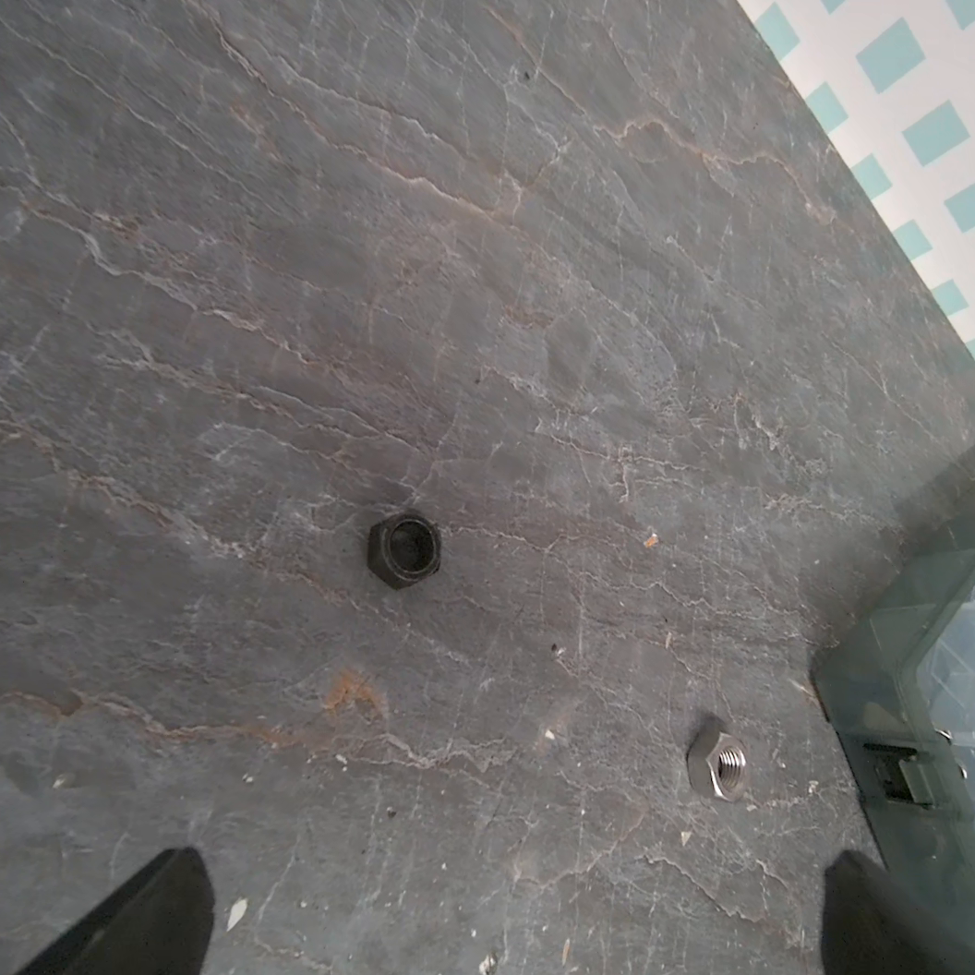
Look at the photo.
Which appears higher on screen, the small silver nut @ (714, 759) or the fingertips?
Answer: the small silver nut @ (714, 759)
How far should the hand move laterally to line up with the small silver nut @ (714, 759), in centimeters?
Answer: 8.4 centimeters to the right
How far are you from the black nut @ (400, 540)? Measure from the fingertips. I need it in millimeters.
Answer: 120 millimeters
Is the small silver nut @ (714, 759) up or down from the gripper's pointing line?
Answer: down
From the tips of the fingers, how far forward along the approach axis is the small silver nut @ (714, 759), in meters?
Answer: 0.121 meters
